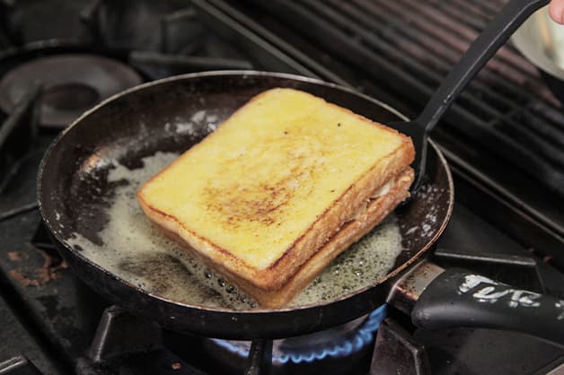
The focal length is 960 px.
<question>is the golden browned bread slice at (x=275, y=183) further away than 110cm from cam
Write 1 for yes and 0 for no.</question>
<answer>0</answer>
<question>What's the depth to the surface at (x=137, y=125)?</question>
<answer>62.7cm</answer>
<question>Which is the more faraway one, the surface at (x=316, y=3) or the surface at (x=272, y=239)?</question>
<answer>The surface at (x=316, y=3)</answer>
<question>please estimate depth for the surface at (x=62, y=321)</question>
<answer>53.1cm</answer>
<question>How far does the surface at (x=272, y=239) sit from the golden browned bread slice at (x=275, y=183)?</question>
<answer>4.7cm</answer>
